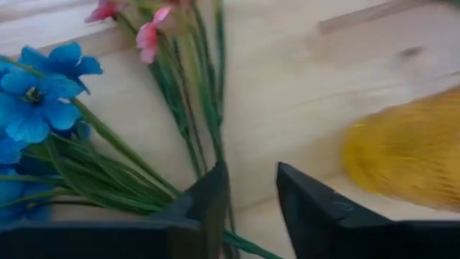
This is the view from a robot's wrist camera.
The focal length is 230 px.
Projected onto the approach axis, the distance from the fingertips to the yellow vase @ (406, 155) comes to 14 mm.
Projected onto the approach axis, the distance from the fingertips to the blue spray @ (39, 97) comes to 16 mm.
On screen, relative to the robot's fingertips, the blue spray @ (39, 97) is higher.
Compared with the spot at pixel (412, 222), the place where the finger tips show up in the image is higher.
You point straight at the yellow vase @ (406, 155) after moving 82 mm to the right and 2 mm up.
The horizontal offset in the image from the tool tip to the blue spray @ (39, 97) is 105 mm to the left.
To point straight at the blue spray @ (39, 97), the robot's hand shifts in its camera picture up.
